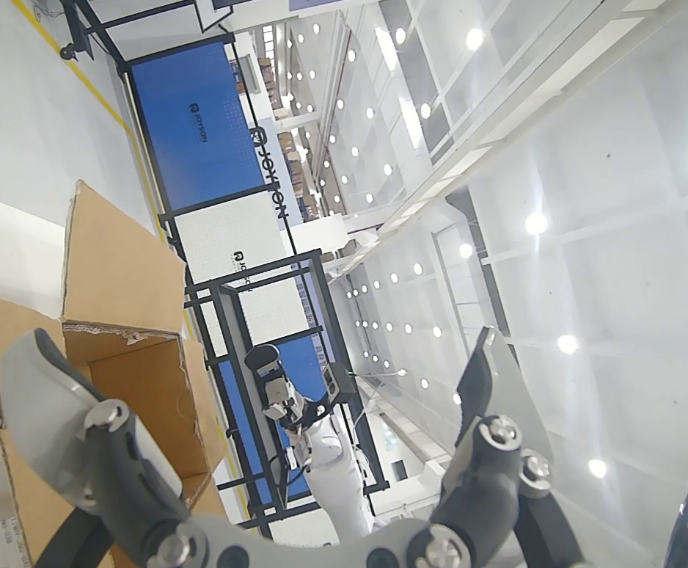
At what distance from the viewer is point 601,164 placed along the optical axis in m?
4.573

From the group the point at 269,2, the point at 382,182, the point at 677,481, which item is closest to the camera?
the point at 269,2

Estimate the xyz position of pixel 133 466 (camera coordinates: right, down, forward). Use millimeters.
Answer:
(-45, 39, 67)

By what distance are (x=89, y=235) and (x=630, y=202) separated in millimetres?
5477

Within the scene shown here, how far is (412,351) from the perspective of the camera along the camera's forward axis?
7.005 meters

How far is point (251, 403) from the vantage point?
3.518 ft

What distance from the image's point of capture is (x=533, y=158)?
5.081m

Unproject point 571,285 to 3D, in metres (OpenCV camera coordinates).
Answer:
(2.980, 0.029, 4.834)

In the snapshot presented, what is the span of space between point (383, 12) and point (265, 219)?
3673mm

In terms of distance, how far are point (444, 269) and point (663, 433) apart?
3.578m

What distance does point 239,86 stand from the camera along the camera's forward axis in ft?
11.950

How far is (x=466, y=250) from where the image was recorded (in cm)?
591.1

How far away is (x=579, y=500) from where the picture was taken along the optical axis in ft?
15.733

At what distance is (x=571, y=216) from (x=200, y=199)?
4.531 m

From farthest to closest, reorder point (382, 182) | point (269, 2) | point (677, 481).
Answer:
point (382, 182) > point (677, 481) > point (269, 2)

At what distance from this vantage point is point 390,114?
5.658 m

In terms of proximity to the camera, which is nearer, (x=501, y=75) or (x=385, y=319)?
(x=501, y=75)

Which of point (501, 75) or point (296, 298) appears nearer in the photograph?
point (296, 298)

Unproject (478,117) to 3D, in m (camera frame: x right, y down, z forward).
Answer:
(1.752, -2.163, 4.904)

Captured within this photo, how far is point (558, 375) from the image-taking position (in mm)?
5008

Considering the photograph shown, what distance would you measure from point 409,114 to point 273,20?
2.662m

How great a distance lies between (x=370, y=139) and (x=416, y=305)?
306.6cm

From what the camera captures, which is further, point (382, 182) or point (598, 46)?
point (382, 182)
